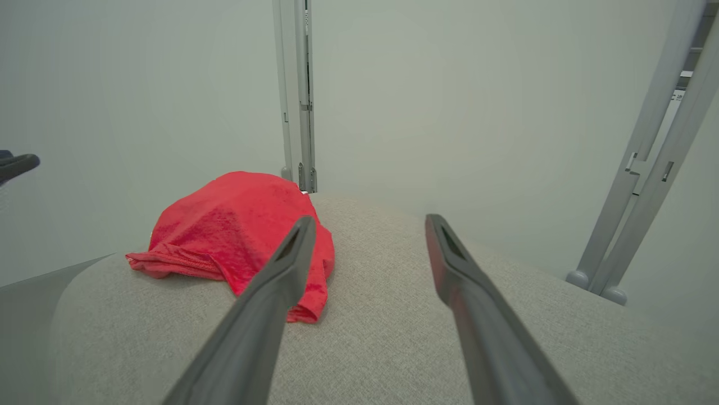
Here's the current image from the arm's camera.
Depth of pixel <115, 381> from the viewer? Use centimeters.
23.7
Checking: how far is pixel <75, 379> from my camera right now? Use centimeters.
24.0
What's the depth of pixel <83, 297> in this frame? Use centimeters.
32.8
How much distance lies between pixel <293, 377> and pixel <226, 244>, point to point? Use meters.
0.186
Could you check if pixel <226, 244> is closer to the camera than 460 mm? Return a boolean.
true
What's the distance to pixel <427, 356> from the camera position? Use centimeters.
24.8
